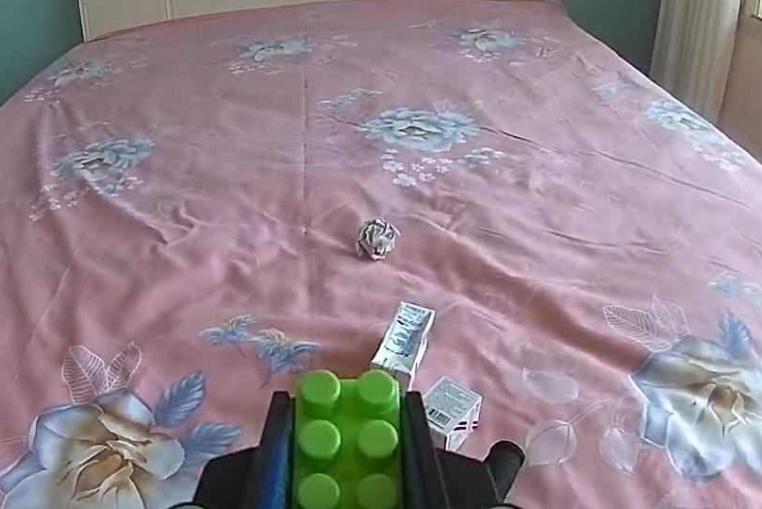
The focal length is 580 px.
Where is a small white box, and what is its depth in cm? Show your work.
Pixel: (453, 408)
Opposite edges: (425, 392), (474, 430)
Size in the image = √((474 - 425)² + (430 - 392)²) = 62 px
True size ≈ 5.4 cm
Distance from the camera = focal length · true size / size in the image = 580 · 5.4 / 62 = 50.5 cm
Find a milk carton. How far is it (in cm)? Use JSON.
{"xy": [404, 338], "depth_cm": 52.7}
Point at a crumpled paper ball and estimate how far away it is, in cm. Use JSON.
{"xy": [375, 239], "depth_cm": 70.8}
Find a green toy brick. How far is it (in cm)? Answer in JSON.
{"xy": [346, 493], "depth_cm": 9.7}
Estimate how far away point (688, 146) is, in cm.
96.0
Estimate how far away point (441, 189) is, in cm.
84.8
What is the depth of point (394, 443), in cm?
9.9
